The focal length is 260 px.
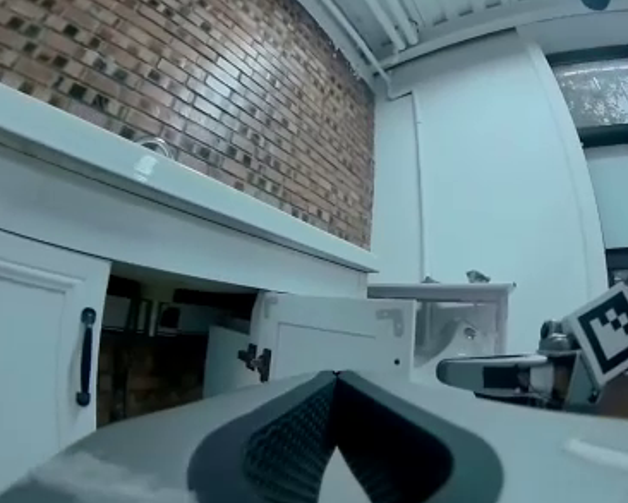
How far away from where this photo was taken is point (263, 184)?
1.058 m

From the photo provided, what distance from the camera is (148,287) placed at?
51.9 cm

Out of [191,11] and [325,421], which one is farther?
[191,11]

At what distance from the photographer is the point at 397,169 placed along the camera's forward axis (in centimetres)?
170.7

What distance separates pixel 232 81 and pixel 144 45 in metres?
0.376

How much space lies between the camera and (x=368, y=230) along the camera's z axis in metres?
1.695

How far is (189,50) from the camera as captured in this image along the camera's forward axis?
30.90 inches

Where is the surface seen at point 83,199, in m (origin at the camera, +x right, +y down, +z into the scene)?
(-0.287, -0.060, 0.259)

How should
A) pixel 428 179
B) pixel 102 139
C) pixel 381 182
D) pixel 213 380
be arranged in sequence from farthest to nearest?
pixel 381 182 → pixel 428 179 → pixel 213 380 → pixel 102 139

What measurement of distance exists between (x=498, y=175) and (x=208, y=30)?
1653 millimetres

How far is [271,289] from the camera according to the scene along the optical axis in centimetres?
49.0

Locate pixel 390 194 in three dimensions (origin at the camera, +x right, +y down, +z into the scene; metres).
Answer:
(0.524, -0.388, 1.705)

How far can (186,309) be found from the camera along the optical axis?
0.727m

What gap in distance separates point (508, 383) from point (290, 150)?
1211 mm

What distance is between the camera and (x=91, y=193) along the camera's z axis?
267 mm

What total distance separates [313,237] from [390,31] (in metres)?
2.007

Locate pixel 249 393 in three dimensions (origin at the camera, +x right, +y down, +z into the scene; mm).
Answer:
(-23, 52, 87)

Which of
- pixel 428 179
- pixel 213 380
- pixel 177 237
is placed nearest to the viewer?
pixel 177 237

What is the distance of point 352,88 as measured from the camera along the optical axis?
168.4 centimetres

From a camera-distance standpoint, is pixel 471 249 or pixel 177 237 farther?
pixel 471 249

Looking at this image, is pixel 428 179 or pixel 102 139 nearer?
pixel 102 139

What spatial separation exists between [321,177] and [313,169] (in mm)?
76

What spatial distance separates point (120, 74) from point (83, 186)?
2.244ft
